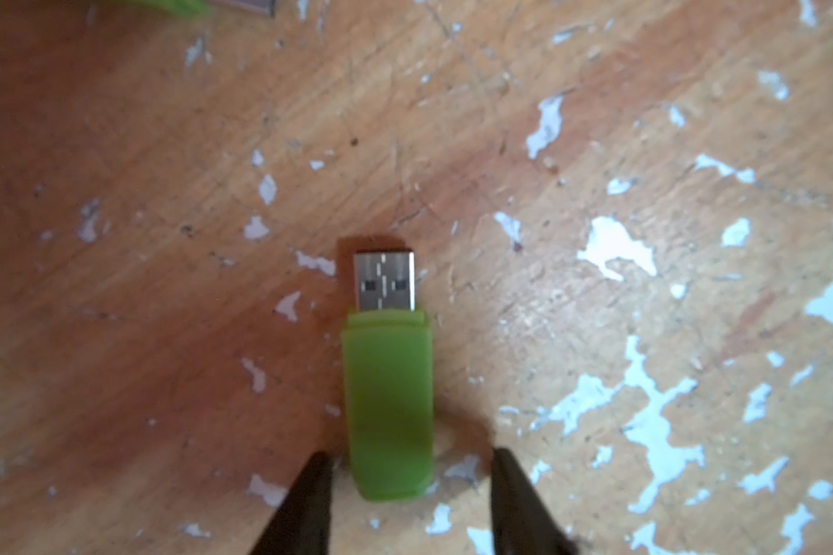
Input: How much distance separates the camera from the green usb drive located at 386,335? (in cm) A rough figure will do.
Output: Approximately 8 centimetres.
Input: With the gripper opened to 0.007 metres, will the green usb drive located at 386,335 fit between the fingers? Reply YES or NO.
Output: NO.
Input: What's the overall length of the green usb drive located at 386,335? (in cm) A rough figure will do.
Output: Approximately 5 centimetres.
